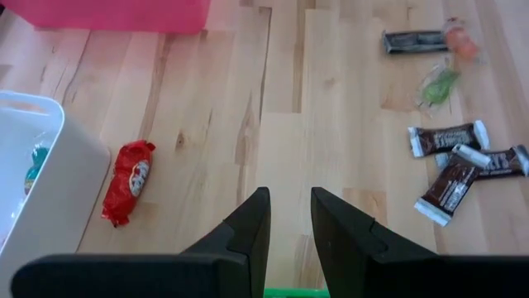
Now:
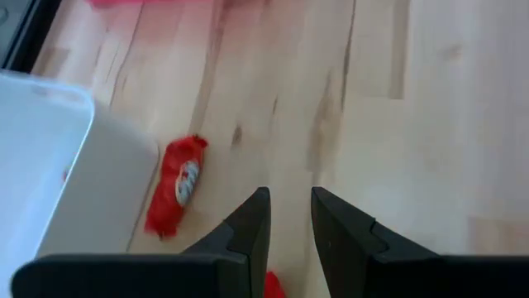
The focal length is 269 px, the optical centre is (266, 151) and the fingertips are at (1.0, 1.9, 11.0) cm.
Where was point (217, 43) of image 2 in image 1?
[161, 69]
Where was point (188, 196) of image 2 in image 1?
[140, 189]
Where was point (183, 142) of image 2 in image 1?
[135, 146]
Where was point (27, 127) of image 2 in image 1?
out of view
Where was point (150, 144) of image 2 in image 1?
[103, 148]
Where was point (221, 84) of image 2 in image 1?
[165, 101]
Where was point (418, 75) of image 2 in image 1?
[310, 97]
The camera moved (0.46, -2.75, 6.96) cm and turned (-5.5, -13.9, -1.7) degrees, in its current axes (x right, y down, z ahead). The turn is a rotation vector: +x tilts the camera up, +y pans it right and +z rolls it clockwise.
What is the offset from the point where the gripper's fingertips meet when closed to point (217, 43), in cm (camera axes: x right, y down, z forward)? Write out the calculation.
In image 1: (161, 69)
Lens distortion: small
With the camera's turn undone = (161, 69) rotated by (5.5, 13.9, 1.7) degrees = (231, 44)
Parallax in x = 231 - 217 = 14 px
Pixels from centre = 231 - 266 = -35 px
Depth = (focal length · move right - pixels from centre · move ahead) / parallax = (269 · 0.46 - (-35) · 6.96) / 14 = (123.74 - (-243.6)) / 14 = 367.34 / 14 = 26.2 cm
Right of the camera = (x - centre x) · depth / focal length = (217 - 266) · 26.2 / 269 = -4.8 cm
Down from the camera = (y - centre y) · depth / focal length = (43 - 151) · 26.2 / 269 = -10.5 cm
From the fingertips = (right, down, depth) - fingertips = (-4.8, -10.5, 26.2) - (1.0, 1.9, 11.0) = (-5.8, -12.4, 15.2) cm
Between the fingers? no
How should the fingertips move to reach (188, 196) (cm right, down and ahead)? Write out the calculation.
In image 1: (140, 189)
Lens distortion: small
With the camera's turn undone = (140, 189) rotated by (5.5, 13.9, 1.7) degrees = (213, 158)
Parallax in y = 158 - 196 = -38 px
Pixels from centre = 158 - 151 = 7 px
Depth = (focal length · move down - pixels from centre · move ahead) / parallax = (269 · (-2.75) - 7 · 6.96) / (-38) = (-739.75 - 48.72) / (-38) = -788.47 / (-38) = 20.7 cm
Right of the camera = (x - centre x) · depth / focal length = (188 - 266) · 20.7 / 269 = -6.0 cm
Down from the camera = (y - centre y) · depth / focal length = (196 - 151) · 20.7 / 269 = 3.5 cm
From the fingertips = (right, down, depth) - fingertips = (-6.0, 3.5, 20.7) - (1.0, 1.9, 11.0) = (-7.0, 1.6, 9.7) cm
Between the fingers? no
